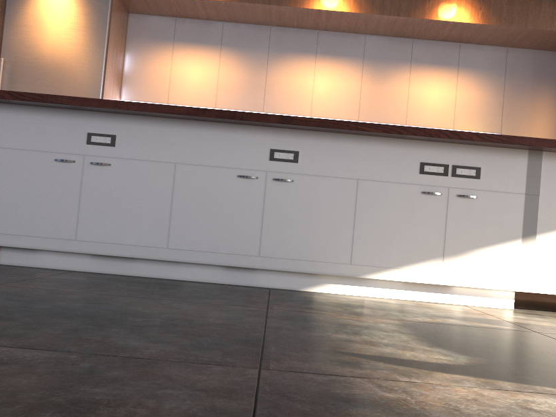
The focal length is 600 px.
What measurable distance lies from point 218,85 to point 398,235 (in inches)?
131

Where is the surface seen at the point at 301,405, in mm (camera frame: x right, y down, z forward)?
(41, 350, 1051)

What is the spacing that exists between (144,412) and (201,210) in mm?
2450

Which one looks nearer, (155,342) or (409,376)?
(409,376)

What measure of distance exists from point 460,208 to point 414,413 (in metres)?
2.46

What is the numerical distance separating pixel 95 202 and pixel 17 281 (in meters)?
0.83

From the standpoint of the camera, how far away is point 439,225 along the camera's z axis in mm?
3357

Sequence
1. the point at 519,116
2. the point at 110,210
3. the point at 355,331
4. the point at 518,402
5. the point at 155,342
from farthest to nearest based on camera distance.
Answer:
the point at 519,116, the point at 110,210, the point at 355,331, the point at 155,342, the point at 518,402

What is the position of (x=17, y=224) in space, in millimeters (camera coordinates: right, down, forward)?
(-1459, 89, 3351)

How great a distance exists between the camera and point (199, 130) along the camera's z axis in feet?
11.1

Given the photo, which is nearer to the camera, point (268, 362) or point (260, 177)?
point (268, 362)

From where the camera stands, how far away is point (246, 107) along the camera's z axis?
6.07 meters

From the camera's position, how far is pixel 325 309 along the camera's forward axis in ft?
8.40

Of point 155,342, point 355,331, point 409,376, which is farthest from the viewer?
point 355,331

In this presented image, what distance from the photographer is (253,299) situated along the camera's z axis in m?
2.71

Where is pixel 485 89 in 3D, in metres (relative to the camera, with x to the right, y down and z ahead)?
(2.12, -1.21, 6.08)

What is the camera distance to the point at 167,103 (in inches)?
239

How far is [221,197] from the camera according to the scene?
11.0 ft

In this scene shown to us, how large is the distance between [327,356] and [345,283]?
74.7 inches

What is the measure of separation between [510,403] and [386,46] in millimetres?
5354

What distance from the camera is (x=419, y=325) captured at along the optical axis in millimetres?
2314

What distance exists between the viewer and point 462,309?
10.2 ft

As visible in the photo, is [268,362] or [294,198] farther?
[294,198]
